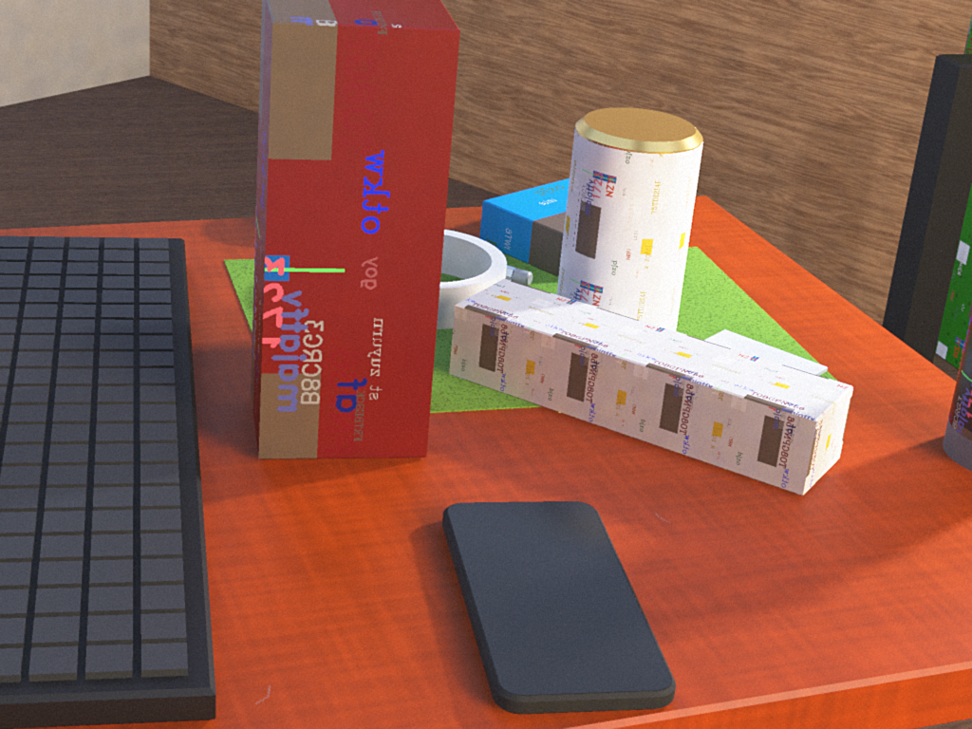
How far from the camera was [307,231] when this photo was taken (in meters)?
0.728

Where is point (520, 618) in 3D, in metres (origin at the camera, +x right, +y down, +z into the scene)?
(0.013, 0.098, 0.660)

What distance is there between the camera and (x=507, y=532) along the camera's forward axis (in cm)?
71.7

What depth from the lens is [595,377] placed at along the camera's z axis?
0.823 metres

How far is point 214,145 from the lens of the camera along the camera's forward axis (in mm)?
4018

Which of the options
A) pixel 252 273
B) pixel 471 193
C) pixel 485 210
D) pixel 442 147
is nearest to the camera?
pixel 442 147

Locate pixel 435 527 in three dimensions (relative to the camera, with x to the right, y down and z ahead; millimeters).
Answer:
(-22, 70, 733)

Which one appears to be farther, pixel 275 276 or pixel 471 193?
pixel 471 193

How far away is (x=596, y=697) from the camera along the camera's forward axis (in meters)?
0.619

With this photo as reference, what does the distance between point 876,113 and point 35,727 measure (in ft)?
9.404

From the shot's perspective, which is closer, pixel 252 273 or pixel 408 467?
pixel 408 467

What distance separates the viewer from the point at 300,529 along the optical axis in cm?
72.2

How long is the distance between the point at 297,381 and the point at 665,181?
22.4 cm

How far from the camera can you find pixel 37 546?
0.666 meters

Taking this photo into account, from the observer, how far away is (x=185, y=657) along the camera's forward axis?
603 millimetres

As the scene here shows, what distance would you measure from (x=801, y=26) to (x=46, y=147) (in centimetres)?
173.8

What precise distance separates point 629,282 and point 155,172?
10.077ft
